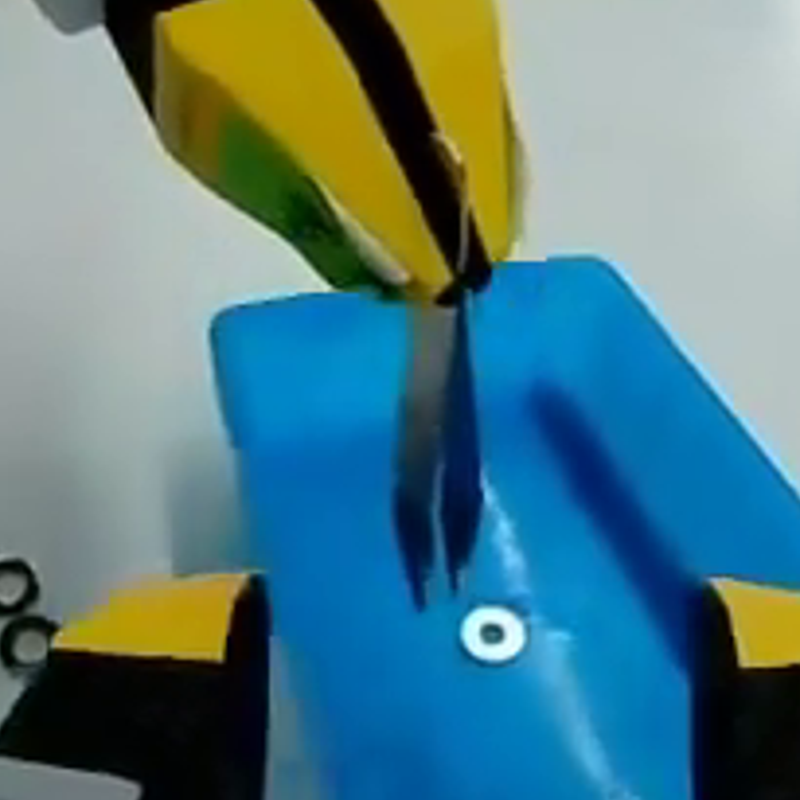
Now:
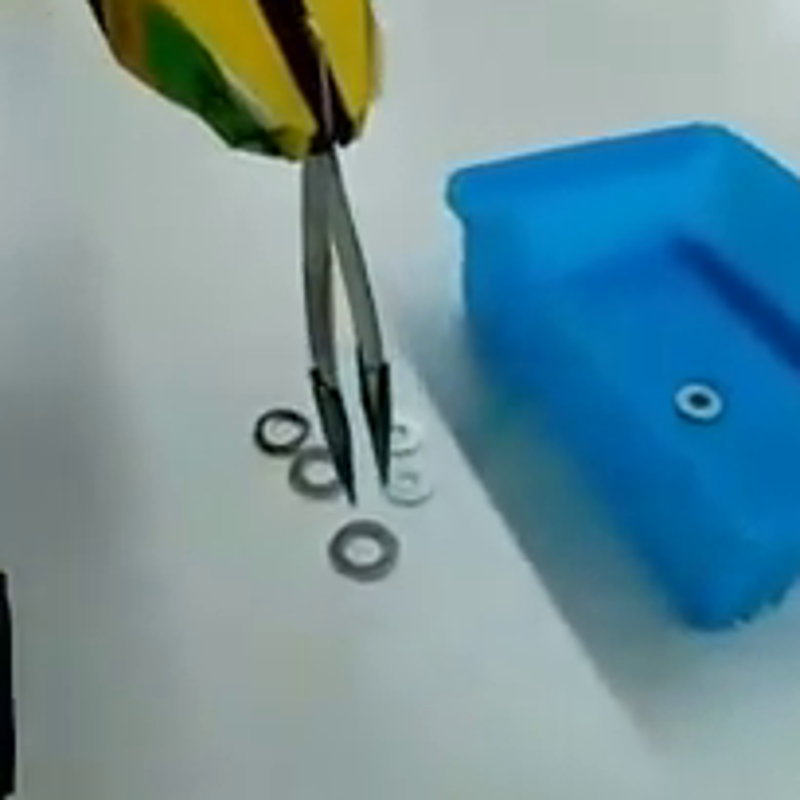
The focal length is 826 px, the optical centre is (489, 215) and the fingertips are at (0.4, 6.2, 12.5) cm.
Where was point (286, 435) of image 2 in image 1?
[13, 593]
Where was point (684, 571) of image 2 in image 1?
out of view
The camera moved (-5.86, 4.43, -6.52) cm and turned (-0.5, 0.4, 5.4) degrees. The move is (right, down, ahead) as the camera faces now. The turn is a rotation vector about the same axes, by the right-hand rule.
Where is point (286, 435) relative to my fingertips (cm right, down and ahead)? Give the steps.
Same point in image 1: (13, 593)
Lens distortion: too large to triangulate
Depth by eye: about 24.5 cm
Right of the camera: about -6.3 cm
Down from the camera: about 6.8 cm
From the fingertips = (right, down, depth) - fingertips = (-6.3, 6.8, 24.5) - (0.4, 6.2, 12.5) = (-6.7, 0.6, 12.0) cm
Between the fingers? no
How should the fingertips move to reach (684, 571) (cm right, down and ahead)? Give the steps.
Same point in image 1: out of view, so can't triangulate
Depth by eye: about 18.9 cm
Right of the camera: about 4.9 cm
Down from the camera: about 8.9 cm
From the fingertips = (right, down, depth) - fingertips = (4.9, 8.9, 18.9) - (0.4, 6.2, 12.5) = (4.5, 2.7, 6.4) cm
Between the fingers? no
